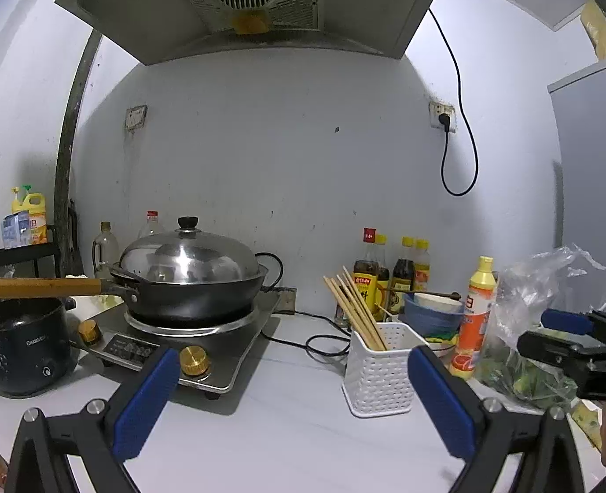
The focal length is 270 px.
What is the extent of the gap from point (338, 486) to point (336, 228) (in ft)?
2.069

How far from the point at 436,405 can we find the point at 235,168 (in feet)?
2.538

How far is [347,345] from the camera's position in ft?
1.912

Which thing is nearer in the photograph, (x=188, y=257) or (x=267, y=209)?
(x=188, y=257)

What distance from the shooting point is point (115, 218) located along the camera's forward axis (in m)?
0.785

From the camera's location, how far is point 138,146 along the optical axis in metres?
0.759

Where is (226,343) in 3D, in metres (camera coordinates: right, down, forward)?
(-0.118, 0.149, 0.389)

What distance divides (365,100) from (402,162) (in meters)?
0.219

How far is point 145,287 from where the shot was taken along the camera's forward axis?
13.84 inches

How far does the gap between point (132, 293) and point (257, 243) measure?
0.444 metres

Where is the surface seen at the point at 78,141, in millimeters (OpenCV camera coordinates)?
(-913, -465, 768)

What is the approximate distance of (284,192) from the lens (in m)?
0.752

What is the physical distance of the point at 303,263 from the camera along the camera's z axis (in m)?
0.767

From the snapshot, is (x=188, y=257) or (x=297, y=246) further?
(x=297, y=246)

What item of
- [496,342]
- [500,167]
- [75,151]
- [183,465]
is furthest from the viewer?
[75,151]

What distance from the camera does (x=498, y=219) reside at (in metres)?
0.714

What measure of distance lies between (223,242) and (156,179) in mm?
468

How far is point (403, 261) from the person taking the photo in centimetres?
68.5

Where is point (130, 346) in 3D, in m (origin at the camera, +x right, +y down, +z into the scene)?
(-0.273, 0.154, 0.342)

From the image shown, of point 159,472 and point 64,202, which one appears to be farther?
point 64,202

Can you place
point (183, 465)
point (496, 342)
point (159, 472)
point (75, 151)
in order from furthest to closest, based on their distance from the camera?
point (75, 151) > point (496, 342) > point (183, 465) > point (159, 472)

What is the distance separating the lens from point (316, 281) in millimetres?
770

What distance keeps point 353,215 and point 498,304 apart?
0.467 m
